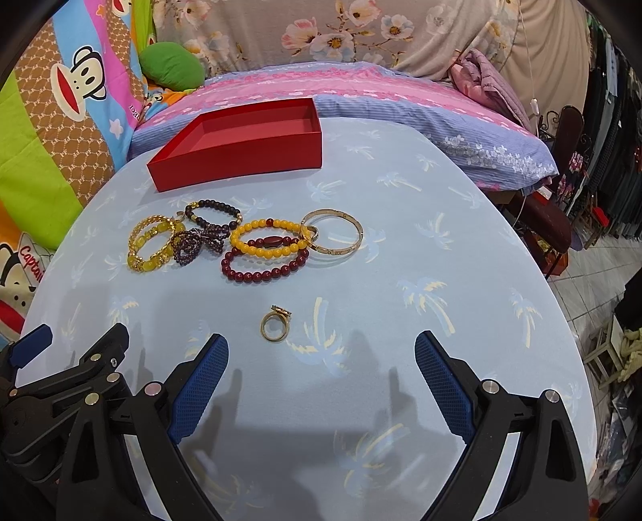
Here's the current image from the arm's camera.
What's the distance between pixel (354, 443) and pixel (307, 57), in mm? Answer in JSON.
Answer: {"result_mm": 1412}
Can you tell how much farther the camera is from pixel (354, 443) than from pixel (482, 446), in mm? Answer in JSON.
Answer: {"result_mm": 75}
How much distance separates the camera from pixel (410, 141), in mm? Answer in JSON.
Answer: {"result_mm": 377}
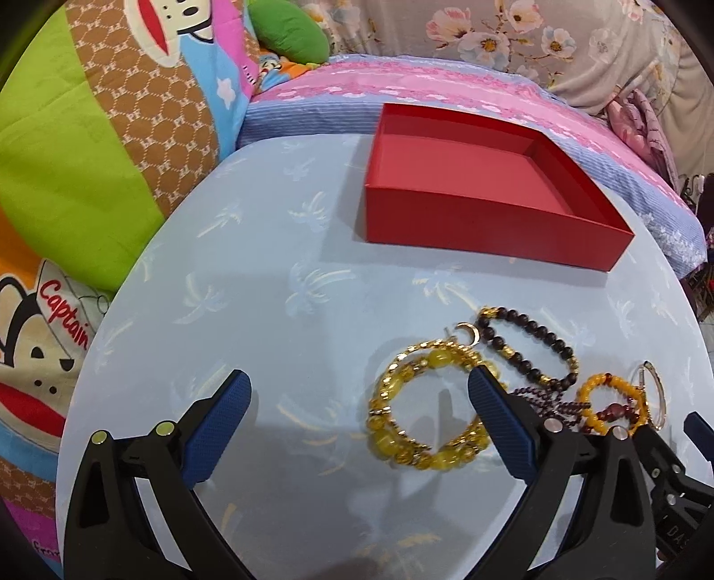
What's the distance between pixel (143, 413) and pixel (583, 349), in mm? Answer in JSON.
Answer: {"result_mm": 295}
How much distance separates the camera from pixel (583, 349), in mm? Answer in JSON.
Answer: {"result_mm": 140}
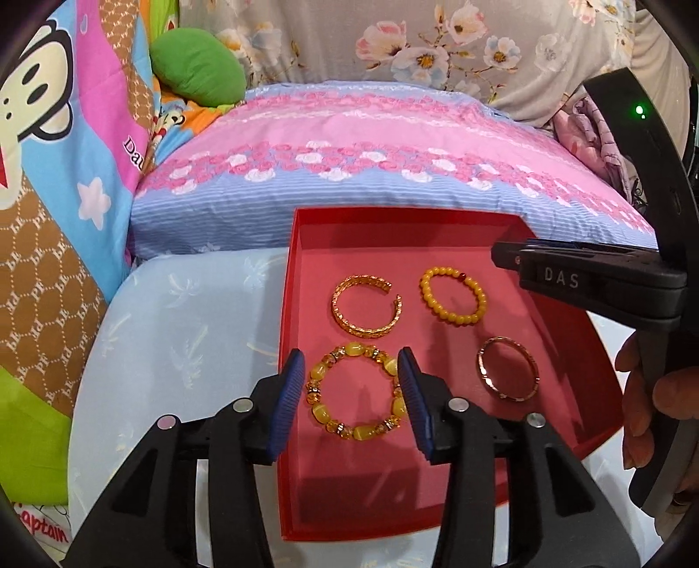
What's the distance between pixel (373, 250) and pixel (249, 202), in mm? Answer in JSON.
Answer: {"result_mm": 148}
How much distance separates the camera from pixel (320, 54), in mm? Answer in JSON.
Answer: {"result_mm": 690}
